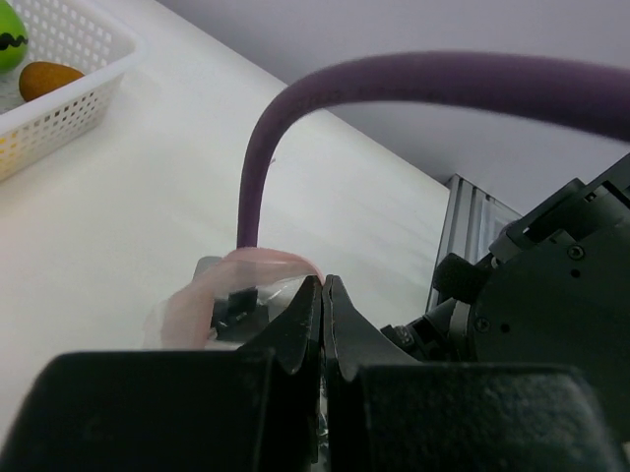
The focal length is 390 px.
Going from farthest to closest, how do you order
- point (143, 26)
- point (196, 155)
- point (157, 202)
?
point (143, 26), point (196, 155), point (157, 202)

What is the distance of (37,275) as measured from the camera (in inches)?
12.51

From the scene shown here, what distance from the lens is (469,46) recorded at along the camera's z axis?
55.6 cm

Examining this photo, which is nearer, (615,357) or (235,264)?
(615,357)

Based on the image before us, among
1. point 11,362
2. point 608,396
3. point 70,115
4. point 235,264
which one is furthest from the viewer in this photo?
point 70,115

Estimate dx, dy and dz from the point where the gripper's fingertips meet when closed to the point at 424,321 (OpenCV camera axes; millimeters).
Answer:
(53, 25, 49)

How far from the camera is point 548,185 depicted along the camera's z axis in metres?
0.660

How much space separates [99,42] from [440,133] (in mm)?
513

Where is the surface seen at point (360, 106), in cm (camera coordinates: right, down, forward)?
(7.2, -23.0, 67.9)

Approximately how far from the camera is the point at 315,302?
0.115 metres

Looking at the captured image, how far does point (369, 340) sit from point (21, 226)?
1.221 ft

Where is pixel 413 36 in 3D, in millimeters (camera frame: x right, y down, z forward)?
(141, -300, 573)

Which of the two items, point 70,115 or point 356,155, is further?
point 356,155

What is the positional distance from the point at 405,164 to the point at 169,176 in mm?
392

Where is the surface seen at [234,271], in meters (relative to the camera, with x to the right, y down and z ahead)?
(-0.034, 0.014, 0.155)

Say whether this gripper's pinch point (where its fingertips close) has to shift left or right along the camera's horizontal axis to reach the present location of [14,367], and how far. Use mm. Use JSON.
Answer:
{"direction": "left", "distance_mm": 223}

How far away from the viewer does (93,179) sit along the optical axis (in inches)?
15.46

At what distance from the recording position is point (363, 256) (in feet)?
1.609

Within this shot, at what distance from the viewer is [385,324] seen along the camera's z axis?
0.441 m

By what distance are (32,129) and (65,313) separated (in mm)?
155

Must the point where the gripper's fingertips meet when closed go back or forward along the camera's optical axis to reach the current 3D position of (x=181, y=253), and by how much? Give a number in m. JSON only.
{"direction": "forward", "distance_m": 0.236}

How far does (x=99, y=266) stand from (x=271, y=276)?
0.860 ft

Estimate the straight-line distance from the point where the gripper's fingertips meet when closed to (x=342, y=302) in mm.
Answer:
34

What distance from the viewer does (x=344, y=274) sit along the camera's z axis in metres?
0.459

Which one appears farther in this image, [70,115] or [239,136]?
[239,136]

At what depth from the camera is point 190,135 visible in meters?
0.487

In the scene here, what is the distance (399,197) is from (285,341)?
53.5cm
